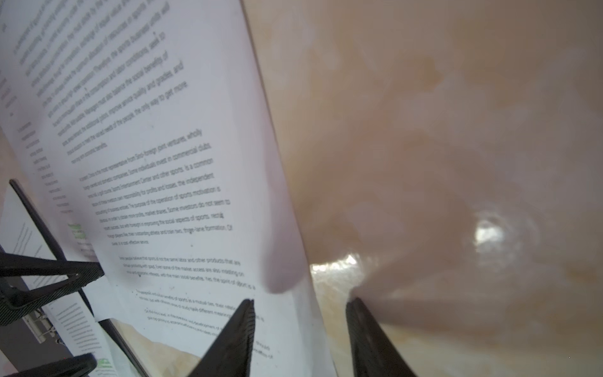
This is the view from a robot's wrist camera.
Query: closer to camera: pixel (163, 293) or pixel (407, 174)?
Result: pixel (407, 174)
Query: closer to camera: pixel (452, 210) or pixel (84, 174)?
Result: pixel (452, 210)
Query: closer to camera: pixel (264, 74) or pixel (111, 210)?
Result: pixel (264, 74)
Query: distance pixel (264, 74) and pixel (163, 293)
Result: 16.6 centimeters
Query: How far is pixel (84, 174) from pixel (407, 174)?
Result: 20.3 centimeters
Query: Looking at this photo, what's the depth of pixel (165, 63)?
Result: 9.0 centimeters
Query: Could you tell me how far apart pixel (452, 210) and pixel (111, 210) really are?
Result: 19.9 centimeters
